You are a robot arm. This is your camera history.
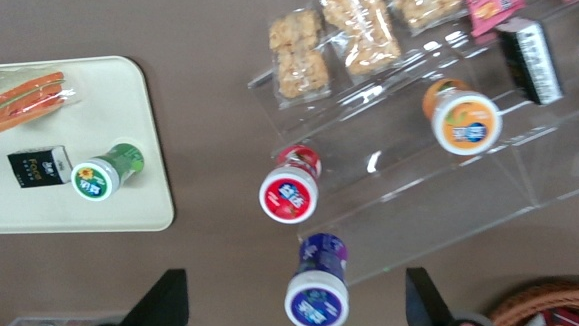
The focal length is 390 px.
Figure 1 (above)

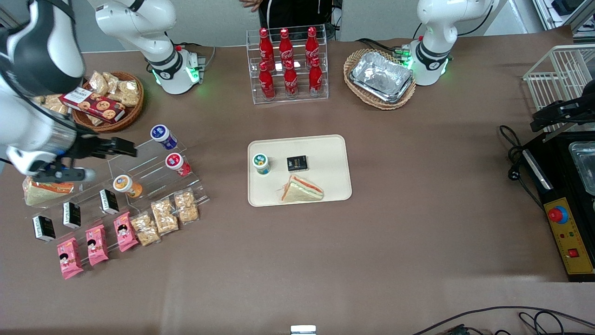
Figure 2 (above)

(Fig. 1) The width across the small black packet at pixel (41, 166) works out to 54 mm.
